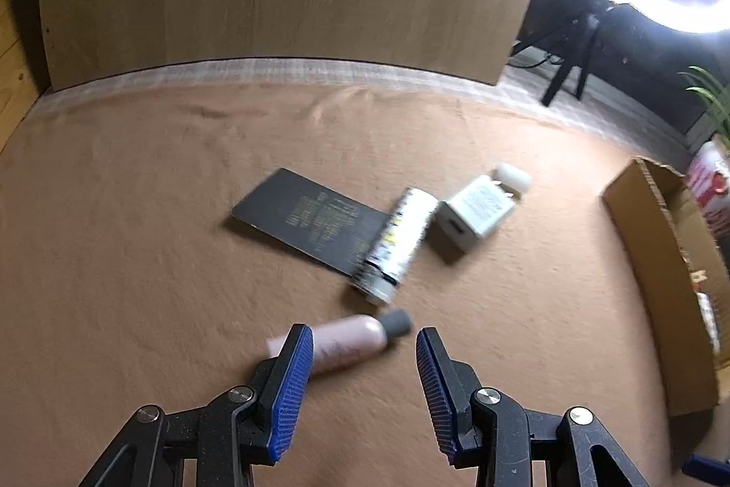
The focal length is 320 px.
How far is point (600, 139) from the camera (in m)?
0.351
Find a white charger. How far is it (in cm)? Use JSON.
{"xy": [475, 212], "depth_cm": 19.0}
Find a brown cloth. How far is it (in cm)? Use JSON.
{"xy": [102, 290], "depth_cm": 14.1}
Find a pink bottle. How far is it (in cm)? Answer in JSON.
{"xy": [345, 340], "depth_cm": 14.2}
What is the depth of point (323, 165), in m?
0.213
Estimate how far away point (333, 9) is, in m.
0.247
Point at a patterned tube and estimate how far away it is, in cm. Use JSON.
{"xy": [396, 244], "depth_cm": 18.1}
